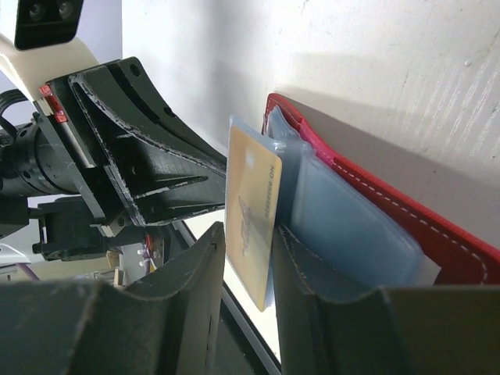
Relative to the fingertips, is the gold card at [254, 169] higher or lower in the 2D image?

higher

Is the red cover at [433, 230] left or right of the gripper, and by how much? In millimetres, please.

right: 68

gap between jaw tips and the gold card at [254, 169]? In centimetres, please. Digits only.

2.9

